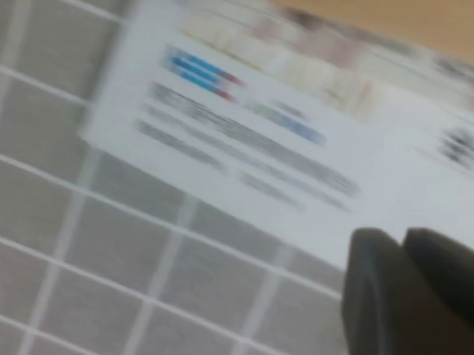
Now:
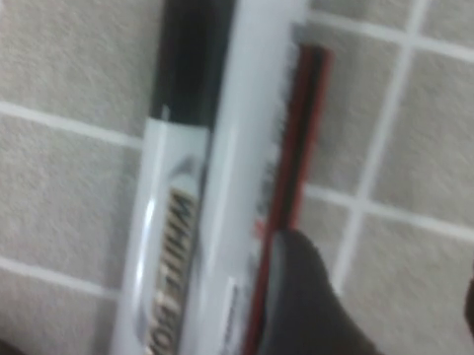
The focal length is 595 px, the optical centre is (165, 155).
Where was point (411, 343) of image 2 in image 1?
out of view
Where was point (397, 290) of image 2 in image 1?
out of view
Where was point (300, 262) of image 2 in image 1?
on the gripper
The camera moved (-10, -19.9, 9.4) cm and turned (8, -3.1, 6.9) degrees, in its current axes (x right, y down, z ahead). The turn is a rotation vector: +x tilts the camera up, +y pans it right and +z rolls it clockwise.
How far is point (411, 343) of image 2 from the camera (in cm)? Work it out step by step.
Same point in image 1: out of view, so can't triangulate
Estimated depth ≈ 15.7 cm
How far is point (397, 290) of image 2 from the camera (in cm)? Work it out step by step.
Same point in image 1: out of view, so can't triangulate
Estimated depth ≈ 15.6 cm
